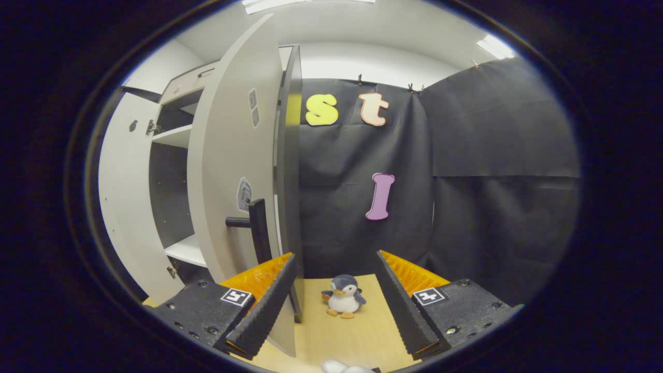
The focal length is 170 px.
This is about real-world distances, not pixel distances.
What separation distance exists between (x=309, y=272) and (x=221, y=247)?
0.93m

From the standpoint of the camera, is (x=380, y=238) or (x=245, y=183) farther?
(x=380, y=238)

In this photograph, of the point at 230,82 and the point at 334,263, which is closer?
the point at 230,82

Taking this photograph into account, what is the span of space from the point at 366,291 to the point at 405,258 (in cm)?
36.8

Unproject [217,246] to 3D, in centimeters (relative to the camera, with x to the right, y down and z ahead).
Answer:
(-9.6, 5.4, 10.6)

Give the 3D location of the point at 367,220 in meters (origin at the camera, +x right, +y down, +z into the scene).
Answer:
(0.198, 0.196, 0.887)

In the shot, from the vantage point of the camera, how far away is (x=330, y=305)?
55.1cm

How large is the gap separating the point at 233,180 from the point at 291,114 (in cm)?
31.4

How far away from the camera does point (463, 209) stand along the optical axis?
2.168 ft

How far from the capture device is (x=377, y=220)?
887mm

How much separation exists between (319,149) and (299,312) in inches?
32.77

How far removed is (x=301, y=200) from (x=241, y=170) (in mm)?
692

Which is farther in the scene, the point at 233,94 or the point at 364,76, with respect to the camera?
the point at 364,76

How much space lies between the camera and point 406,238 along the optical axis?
890mm

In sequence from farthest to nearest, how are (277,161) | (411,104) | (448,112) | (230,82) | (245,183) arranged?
(411,104) → (448,112) → (277,161) → (245,183) → (230,82)

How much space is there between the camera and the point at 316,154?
0.84 meters

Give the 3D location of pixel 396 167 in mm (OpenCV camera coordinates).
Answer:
(362, -141, 867)

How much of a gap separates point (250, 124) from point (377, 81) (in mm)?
1056

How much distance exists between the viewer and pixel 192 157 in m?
0.09

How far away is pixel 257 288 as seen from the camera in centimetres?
8.1

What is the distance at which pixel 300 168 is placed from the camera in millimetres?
828

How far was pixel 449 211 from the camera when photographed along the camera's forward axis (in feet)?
2.47

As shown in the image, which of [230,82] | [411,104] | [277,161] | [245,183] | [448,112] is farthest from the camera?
[411,104]
